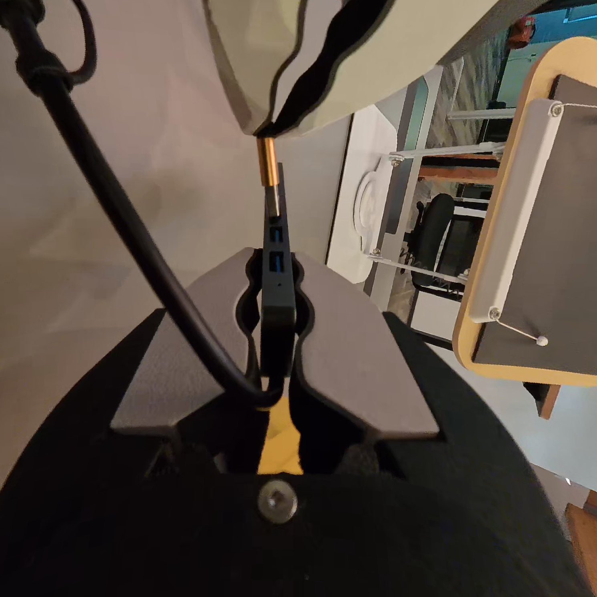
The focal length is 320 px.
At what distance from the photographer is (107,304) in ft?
0.559

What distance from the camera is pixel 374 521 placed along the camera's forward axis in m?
0.050

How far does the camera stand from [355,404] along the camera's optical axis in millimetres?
71

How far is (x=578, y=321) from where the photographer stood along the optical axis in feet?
1.270

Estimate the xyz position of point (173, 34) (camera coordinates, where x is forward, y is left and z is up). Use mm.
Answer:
(159, 68, 142)

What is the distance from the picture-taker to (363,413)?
0.069 meters

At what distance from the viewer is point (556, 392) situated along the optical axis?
1490mm

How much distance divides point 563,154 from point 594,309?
0.178 metres

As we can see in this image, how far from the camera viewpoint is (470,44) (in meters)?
0.080

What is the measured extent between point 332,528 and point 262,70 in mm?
102

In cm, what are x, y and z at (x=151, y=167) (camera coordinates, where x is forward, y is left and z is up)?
(17.0, 8.3, 7.4)

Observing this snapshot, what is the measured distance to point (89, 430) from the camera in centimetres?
6.1

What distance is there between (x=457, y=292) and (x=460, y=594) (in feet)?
7.292

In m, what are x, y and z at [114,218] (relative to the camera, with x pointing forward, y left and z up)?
(0.051, 0.031, 0.014)

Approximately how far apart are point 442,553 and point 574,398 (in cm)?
507.1

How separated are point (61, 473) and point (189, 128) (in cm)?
18.7

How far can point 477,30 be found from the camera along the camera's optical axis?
7.7 centimetres
